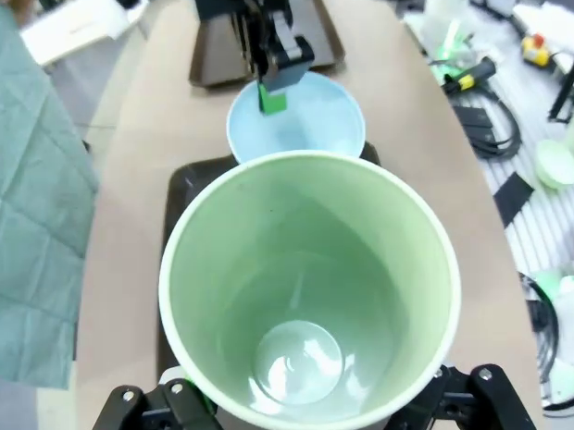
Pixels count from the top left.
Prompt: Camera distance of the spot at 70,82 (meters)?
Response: 2.36 m

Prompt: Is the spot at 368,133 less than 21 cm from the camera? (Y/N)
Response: N

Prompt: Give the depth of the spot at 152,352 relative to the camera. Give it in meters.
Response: 0.37 m

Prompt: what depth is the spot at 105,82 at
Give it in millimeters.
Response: 2252 mm

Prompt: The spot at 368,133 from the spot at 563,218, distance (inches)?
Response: 18 in

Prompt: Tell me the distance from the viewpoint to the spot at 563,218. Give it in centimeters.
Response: 52 cm

